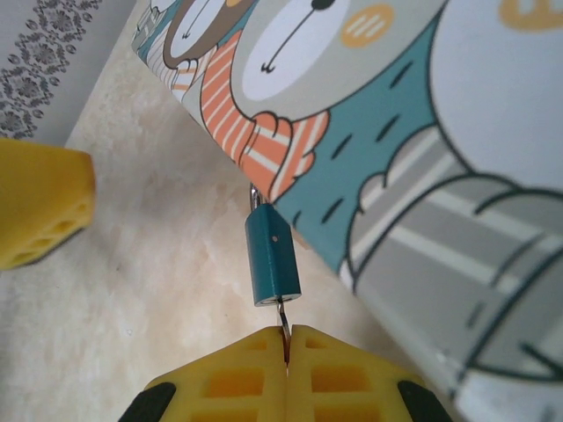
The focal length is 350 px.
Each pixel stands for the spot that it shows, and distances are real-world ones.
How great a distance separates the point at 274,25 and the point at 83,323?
264 mm

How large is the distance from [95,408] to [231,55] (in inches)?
8.55

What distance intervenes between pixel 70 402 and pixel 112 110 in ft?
1.04

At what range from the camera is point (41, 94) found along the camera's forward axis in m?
0.55

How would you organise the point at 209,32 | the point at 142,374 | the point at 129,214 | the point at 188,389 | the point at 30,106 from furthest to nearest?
the point at 30,106, the point at 129,214, the point at 142,374, the point at 209,32, the point at 188,389

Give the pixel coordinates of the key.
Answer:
[281,319]

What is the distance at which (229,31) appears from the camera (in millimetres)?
79

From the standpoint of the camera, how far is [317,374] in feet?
0.23

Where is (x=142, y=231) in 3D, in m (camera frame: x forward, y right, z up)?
(0.239, -0.097, -0.012)

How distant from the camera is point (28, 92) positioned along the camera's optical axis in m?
0.54

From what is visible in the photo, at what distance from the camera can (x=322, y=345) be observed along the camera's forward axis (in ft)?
0.26

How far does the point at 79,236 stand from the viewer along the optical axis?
0.33 metres

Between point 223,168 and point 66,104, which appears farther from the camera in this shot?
point 66,104

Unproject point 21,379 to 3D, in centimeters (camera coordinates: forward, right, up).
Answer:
(30.0, -22.8, -14.4)

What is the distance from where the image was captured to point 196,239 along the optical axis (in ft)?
0.62

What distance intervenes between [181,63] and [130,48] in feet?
1.46

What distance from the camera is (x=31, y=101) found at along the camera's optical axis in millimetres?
545

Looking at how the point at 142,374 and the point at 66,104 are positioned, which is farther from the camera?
the point at 66,104
